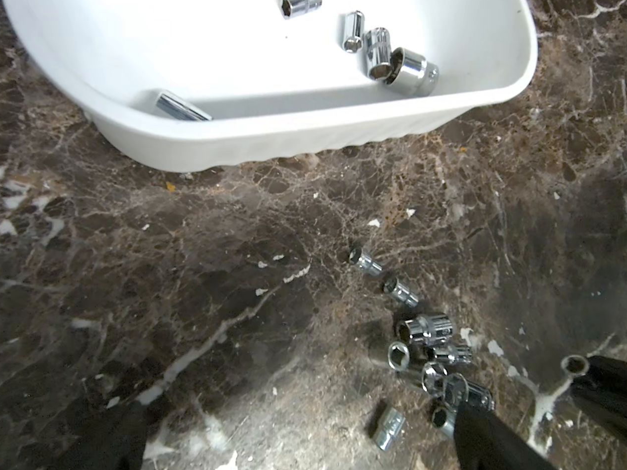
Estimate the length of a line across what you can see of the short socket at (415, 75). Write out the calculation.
Real span ≈ 3.1 cm
Edges: (391, 66), (436, 83)
Span in the image = √((436 − 391)² + (83 − 66)²) = 48 px
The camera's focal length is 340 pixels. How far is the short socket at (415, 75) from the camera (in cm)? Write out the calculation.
Distance = focal length × real span / span in the image = 340 × 3.1 / 48 = 22.0 cm
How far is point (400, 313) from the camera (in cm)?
19.7
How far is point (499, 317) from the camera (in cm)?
22.4
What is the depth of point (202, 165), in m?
0.154
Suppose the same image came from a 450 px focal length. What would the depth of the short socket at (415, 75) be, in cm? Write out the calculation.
Distance = focal length × real span / span in the image = 450 × 3.1 / 48 = 29.1 cm
